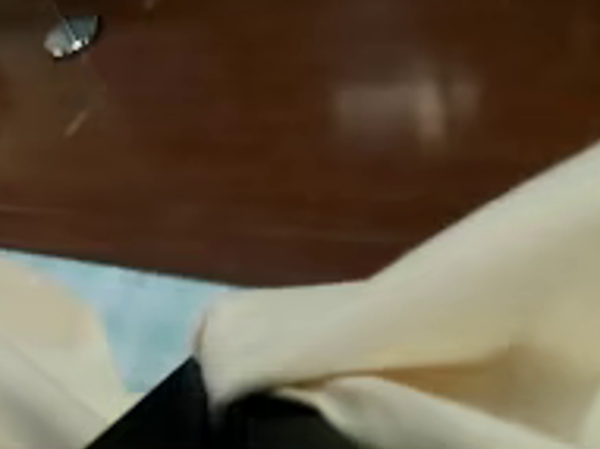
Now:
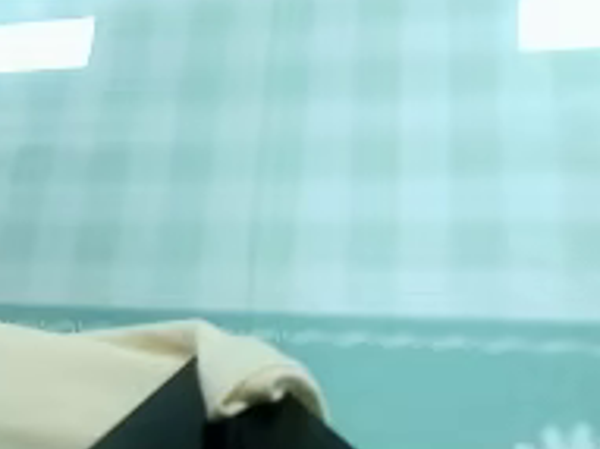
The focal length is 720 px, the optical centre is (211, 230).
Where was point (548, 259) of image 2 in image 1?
out of view
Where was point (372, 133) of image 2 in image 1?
out of view
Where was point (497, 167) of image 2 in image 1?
out of view
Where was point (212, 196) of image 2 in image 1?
out of view
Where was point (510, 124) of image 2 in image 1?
out of view
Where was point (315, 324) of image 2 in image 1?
out of view
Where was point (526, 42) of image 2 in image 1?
out of view
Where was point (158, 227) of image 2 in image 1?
out of view
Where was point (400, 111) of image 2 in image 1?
out of view
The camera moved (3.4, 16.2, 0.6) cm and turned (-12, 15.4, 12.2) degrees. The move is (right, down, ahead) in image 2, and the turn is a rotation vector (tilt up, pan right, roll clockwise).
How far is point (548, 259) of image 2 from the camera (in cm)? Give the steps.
In image 1: out of view, so can't triangulate
Estimated depth ~ 53.7 cm
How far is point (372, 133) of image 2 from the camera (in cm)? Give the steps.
In image 1: out of view, so can't triangulate
Estimated depth ~ 61.2 cm
